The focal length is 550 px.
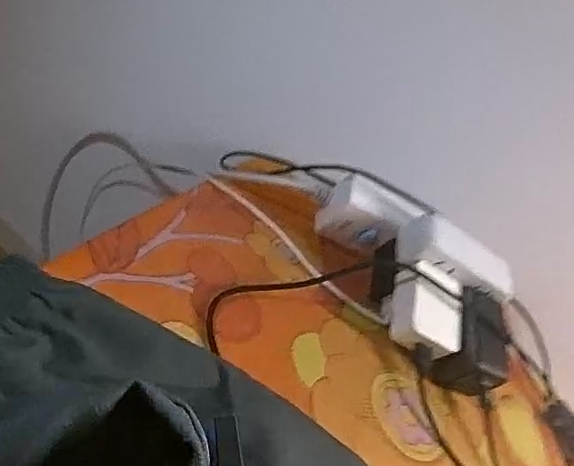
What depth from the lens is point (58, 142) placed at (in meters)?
0.55

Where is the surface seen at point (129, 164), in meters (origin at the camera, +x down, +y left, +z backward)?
(-0.071, 0.155, -0.526)

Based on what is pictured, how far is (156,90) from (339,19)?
0.607 feet

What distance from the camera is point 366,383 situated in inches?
11.92

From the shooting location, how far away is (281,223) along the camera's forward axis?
0.38 m

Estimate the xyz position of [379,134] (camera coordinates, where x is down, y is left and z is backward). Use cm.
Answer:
(-7.9, -7.5, -42.9)

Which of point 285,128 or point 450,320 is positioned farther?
point 285,128

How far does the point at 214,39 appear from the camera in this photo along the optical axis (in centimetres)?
44.7

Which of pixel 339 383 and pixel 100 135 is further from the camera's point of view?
pixel 100 135

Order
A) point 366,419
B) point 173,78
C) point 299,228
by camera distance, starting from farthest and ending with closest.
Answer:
point 173,78
point 299,228
point 366,419

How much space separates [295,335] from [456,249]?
0.412 ft

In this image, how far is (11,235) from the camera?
2.057 ft

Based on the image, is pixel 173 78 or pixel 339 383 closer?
pixel 339 383

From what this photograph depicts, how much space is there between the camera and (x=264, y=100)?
45.3 centimetres

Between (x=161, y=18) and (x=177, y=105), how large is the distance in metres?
0.08

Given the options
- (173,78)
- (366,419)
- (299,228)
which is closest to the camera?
(366,419)

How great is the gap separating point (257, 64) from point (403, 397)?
0.29 meters

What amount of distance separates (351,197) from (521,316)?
7.53 inches

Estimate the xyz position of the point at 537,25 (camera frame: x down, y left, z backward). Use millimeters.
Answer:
(-154, -187, -352)

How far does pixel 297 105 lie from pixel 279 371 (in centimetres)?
24.5

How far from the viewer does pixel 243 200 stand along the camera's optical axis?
37.5 cm

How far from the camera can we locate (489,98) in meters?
0.39

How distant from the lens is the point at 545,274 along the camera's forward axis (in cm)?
41.3
